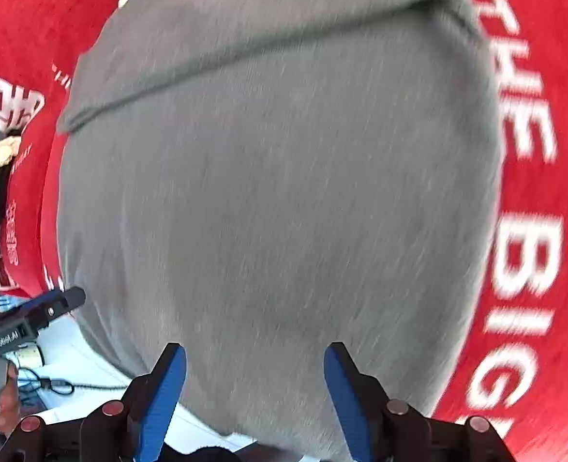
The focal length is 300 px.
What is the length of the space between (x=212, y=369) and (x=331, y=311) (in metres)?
0.085

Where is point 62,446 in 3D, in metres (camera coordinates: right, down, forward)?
(-0.060, 0.057, 0.049)

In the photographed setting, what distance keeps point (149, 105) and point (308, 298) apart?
172 millimetres

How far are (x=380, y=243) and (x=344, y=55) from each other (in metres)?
0.088

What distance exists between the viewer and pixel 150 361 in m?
0.200

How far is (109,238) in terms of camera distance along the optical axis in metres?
0.215

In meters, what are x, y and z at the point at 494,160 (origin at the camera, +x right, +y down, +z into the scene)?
(0.082, -0.031, 0.094)

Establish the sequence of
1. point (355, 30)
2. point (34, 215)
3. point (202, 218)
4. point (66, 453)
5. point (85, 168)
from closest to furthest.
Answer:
point (66, 453), point (355, 30), point (202, 218), point (85, 168), point (34, 215)

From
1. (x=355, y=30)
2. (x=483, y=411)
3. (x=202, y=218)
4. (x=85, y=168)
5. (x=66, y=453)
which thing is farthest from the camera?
(x=85, y=168)

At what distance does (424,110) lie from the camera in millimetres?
108

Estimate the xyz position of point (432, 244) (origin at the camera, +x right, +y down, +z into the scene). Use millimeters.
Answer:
(58, 3, 107)

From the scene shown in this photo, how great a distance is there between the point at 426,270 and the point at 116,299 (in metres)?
0.224

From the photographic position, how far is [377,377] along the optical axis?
116 mm

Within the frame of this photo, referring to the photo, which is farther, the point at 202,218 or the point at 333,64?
the point at 202,218

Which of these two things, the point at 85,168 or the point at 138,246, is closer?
the point at 138,246

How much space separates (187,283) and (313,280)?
0.080m

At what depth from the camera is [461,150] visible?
0.332 feet

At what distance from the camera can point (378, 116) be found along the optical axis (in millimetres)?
116

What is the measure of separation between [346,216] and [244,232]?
0.171ft

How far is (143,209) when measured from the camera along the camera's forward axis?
0.627 ft

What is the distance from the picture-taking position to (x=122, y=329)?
21.5cm

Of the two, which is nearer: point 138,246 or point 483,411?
point 483,411

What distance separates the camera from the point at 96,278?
9.10 inches
